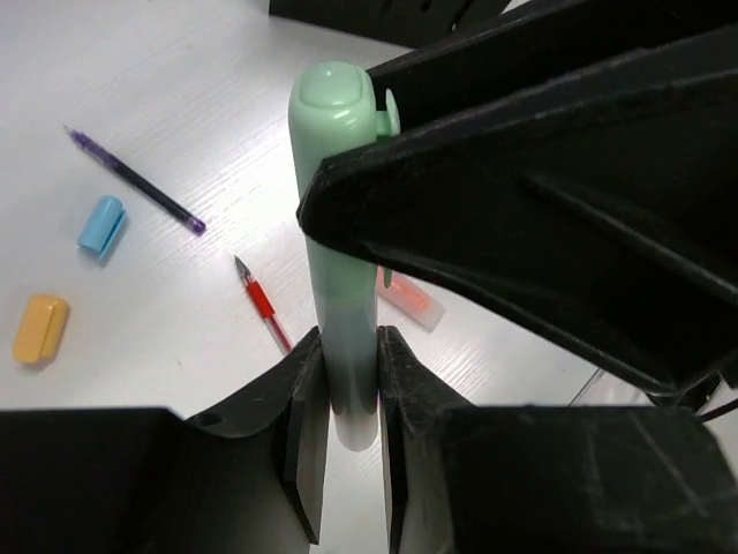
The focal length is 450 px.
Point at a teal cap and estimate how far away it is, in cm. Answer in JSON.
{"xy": [104, 225], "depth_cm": 31.3}
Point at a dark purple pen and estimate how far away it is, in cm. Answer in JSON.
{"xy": [83, 141], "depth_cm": 32.6}
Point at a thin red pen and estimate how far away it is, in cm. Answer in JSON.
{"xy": [251, 285], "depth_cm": 34.6}
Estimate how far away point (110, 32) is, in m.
0.35
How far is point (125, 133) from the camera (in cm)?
34.1
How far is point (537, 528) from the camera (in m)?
0.03
